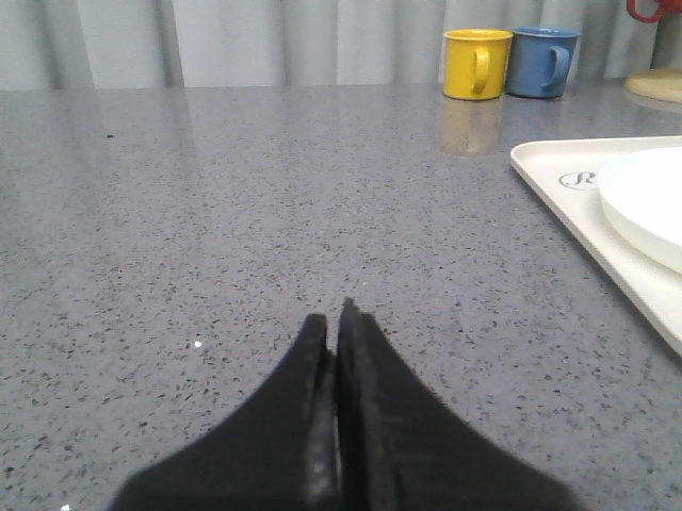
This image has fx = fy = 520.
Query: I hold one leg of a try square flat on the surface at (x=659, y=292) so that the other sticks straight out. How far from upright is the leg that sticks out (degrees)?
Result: 0°.
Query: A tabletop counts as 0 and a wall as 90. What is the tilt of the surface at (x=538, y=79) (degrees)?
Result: 85°.
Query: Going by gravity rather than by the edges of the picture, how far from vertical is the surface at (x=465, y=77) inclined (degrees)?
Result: 6°.
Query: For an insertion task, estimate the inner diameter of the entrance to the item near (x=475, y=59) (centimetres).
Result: 6.9 cm.
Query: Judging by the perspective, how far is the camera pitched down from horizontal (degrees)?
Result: 30°.
